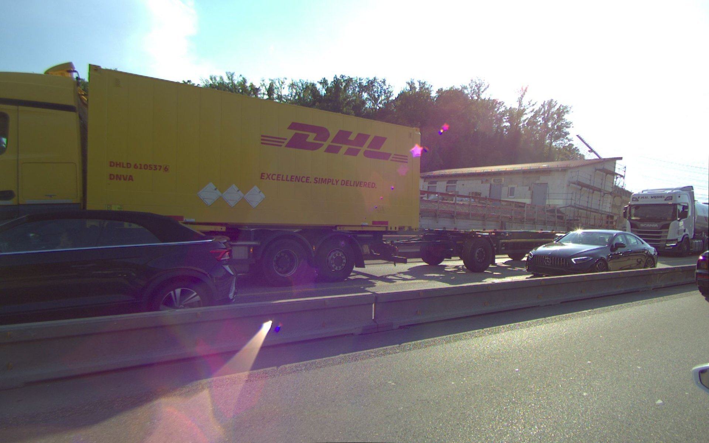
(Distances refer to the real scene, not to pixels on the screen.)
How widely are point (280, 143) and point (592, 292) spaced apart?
7509mm

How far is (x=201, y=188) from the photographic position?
7230 mm

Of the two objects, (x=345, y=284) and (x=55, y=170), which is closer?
(x=55, y=170)

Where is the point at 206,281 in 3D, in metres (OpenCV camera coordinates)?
(-1.96, 0.71, 4.74)

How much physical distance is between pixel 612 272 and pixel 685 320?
2656 millimetres

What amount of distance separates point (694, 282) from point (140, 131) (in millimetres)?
12107

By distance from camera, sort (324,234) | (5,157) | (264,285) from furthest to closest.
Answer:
(324,234) → (264,285) → (5,157)

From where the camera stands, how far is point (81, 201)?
6.48m

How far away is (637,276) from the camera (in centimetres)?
915

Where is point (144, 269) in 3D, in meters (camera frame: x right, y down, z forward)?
(-2.63, 0.54, 4.51)

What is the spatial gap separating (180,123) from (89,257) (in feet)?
12.2

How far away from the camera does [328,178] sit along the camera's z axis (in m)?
8.65

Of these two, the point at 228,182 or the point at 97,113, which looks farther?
the point at 228,182

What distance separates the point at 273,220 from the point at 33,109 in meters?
4.41

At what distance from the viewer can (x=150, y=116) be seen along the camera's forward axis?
22.3 ft

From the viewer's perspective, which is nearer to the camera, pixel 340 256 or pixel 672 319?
pixel 672 319

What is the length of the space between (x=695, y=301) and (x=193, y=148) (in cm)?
1053

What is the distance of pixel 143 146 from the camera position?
670 cm

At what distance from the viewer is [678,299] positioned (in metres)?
7.58

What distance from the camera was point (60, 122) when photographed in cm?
611

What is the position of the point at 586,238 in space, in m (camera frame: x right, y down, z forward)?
(7.40, 0.45, 11.75)

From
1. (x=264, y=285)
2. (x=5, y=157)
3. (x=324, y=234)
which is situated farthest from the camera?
(x=324, y=234)

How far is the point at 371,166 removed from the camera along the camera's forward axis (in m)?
9.28
